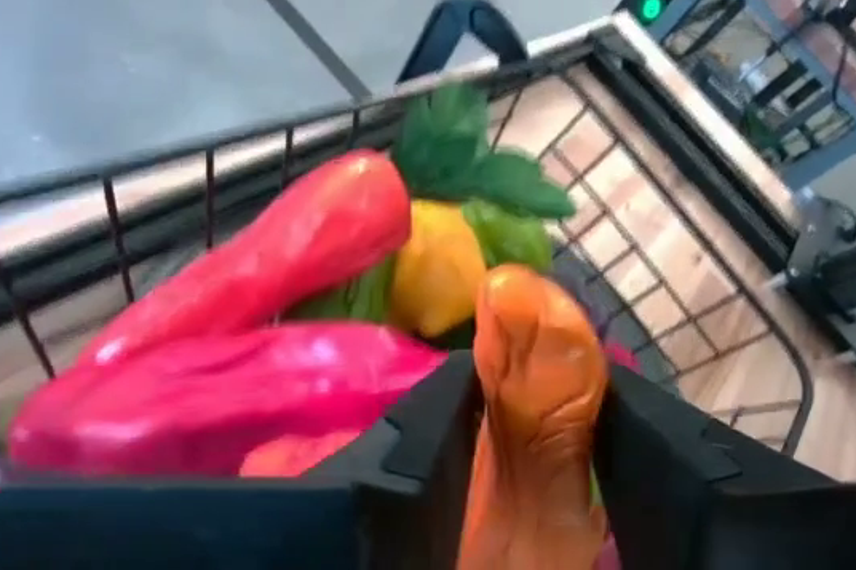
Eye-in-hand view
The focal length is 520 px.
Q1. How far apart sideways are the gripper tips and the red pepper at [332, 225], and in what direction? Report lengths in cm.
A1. 6.4 cm left

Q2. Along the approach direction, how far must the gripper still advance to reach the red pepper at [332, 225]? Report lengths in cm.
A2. 7.5 cm

